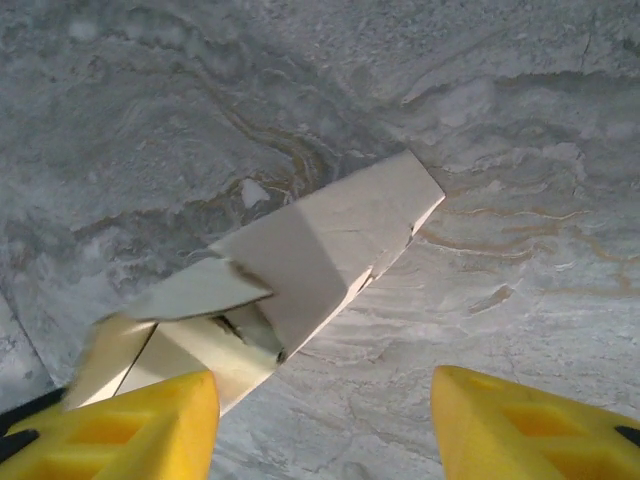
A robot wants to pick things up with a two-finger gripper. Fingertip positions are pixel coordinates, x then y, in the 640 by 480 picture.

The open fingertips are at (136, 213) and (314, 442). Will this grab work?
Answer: Yes

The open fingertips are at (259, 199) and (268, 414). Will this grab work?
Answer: Yes

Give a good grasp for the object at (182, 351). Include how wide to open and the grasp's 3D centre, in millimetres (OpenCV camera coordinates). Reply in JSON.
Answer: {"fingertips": [[164, 241], [298, 401]], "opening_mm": 64, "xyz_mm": [-28, 24, 118]}

